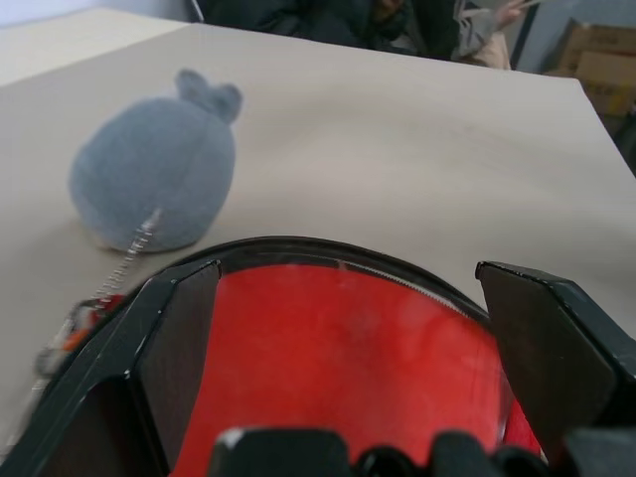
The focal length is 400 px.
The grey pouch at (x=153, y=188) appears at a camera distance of 0.20 metres.
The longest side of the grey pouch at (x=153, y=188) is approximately 0.10 metres.
